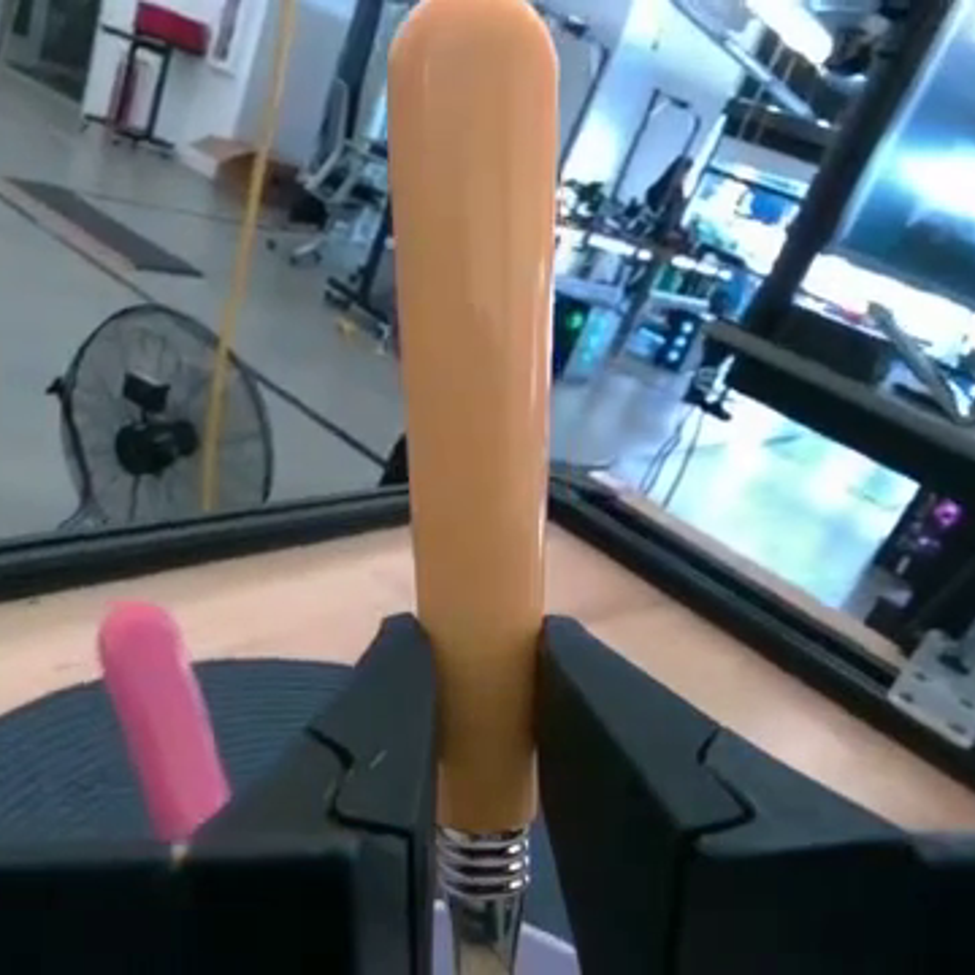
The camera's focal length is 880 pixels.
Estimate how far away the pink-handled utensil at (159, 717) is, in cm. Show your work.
Real size ~ 1.6 cm
Edge pixels: (122, 730), (205, 703)
Size in pixels = sqrt((205 - 122)**2 + (730 - 703)**2) = 87 px
Depth = focal length * real size / size in pixels = 880 * 1.6 / 87 = 16.2 cm
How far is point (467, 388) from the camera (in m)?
0.082
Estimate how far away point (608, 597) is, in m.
0.567
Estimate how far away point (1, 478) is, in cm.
208.5
